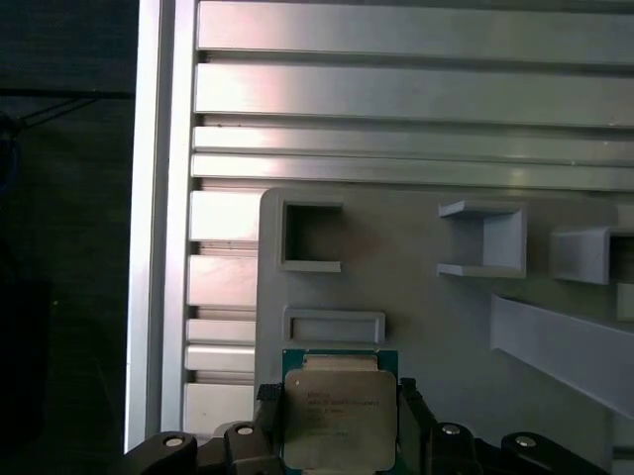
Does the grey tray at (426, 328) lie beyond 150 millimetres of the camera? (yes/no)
Yes
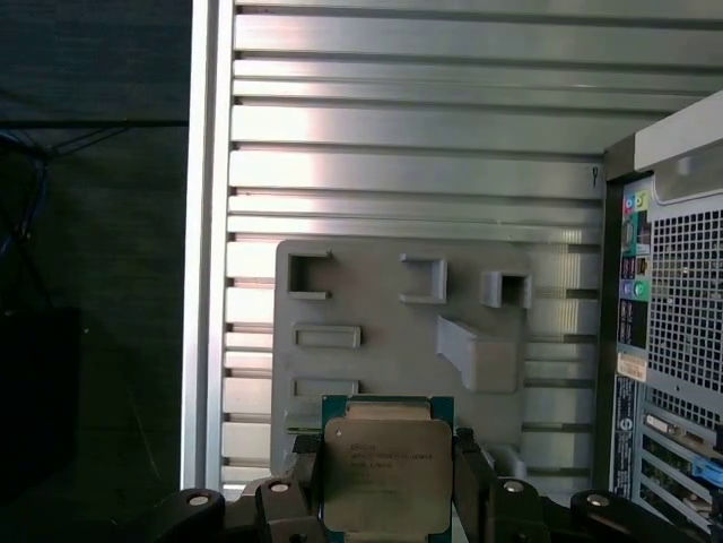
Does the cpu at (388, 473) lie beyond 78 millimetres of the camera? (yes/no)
Yes
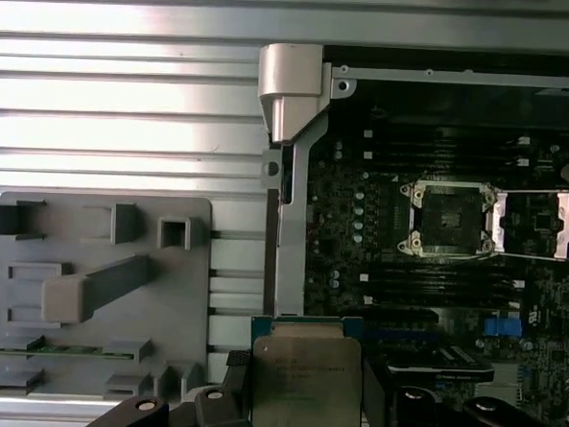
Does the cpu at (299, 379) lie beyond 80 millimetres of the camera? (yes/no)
Yes
